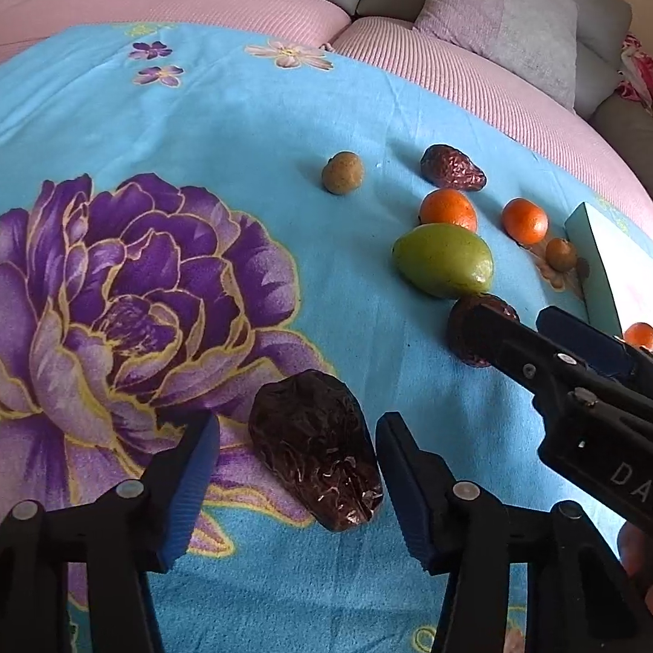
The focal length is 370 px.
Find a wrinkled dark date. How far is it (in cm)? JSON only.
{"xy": [315, 465], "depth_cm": 10.5}
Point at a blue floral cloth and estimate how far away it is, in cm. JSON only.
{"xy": [179, 136], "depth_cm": 19.9}
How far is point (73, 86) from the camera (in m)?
0.208
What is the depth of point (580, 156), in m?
0.407
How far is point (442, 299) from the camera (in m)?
0.178
